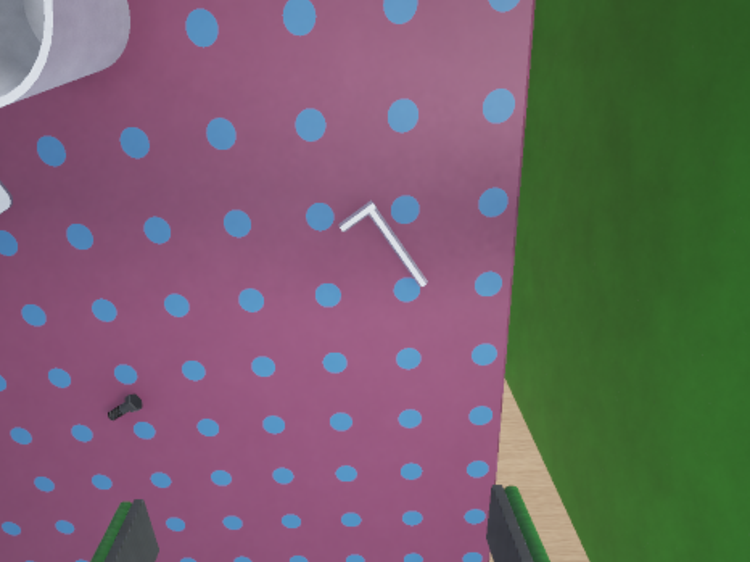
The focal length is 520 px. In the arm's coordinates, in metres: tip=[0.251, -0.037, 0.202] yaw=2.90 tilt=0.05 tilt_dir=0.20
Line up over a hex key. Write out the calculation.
Hex key: at (388, 235)
Spot straight below the gripper: (344, 237)
Gap right in the image ≈ 0.027 m
Gap up in the image ≈ 0.002 m
Image right, in the arm's axes = (cos(yaw), sin(yaw)) = (cos(2.90), sin(2.90)) = (-0.971, 0.239)
Image up, in the arm's axes = (-sin(yaw), cos(yaw)) = (-0.239, -0.971)
Move = gap right × image right + gap up × image up = 0.027 × (-0.971, 0.239) + 0.002 × (-0.239, -0.971) = (-0.027, 0.005) m
Target = tip + move = (0.251, -0.037) + (-0.027, 0.005) = (0.224, -0.032) m
Distance to move = √((-0.027)² + 0.005²) = 0.027 m
Lined up already (within 0.02 m)? 0.027 ≥ 0.02, so no
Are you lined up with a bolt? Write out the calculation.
Bolt: at (126, 406)
Spot straight below the gripper: (344, 237)
Gap right in the image ≈ -0.167 m
Gap up in the image ≈ -0.115 m
Image right, in the arm's axes = (cos(yaw), sin(yaw)) = (cos(2.90), sin(2.90)) = (-0.971, 0.239)
Image up, in the arm's axes = (-sin(yaw), cos(yaw)) = (-0.239, -0.971)
Move = gap right × image right + gap up × image up = -0.167 × (-0.971, 0.239) + (-0.115) × (-0.239, -0.971) = (0.190, 0.072) m
Target = tip + move = (0.251, -0.037) + (0.190, 0.072) = (0.441, 0.035) m
Distance to move = √(0.190² + 0.072²) = 0.203 m
Lined up (within 0.02 m)? 0.203 ≥ 0.02, so no
